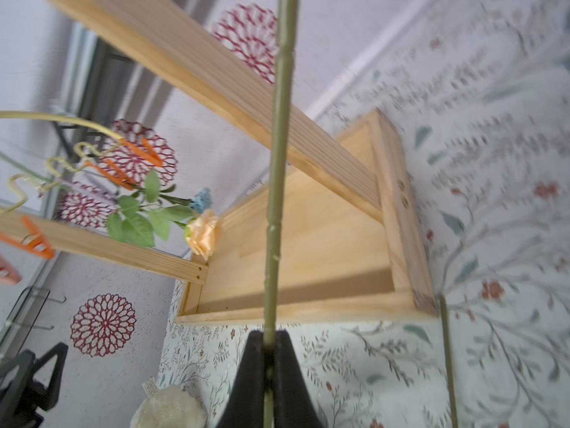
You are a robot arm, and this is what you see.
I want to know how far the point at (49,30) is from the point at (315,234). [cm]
57.1
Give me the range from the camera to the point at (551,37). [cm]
26.0
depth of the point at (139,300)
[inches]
31.5
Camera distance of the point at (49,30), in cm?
38.3
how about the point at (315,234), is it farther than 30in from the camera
No
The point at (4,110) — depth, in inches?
18.1
